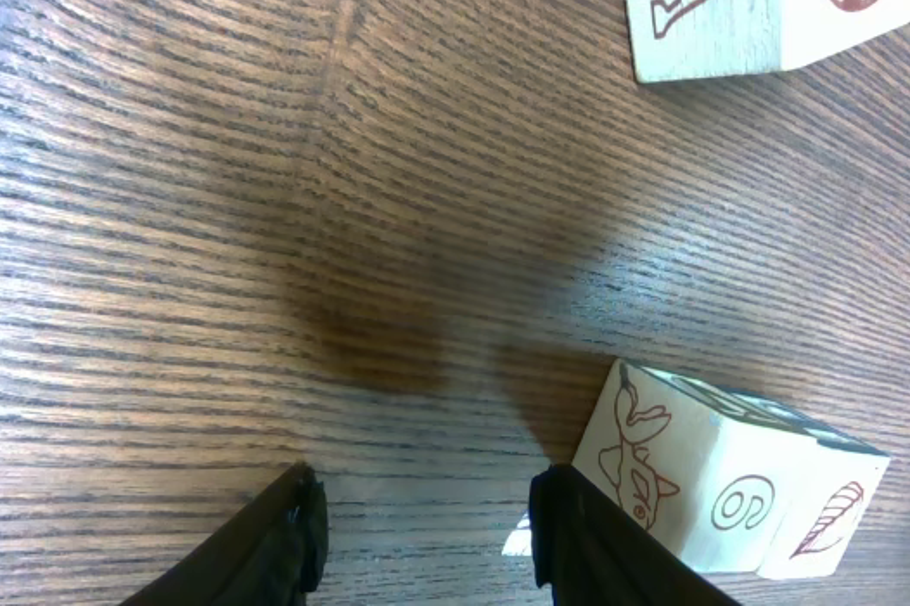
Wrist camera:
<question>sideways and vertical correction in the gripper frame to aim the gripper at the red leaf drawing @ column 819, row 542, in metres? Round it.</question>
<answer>Go 0.08m right and 0.03m down.</answer>
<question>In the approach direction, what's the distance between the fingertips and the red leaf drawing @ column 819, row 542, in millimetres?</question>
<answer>Roughly 12mm ahead of the tips.</answer>
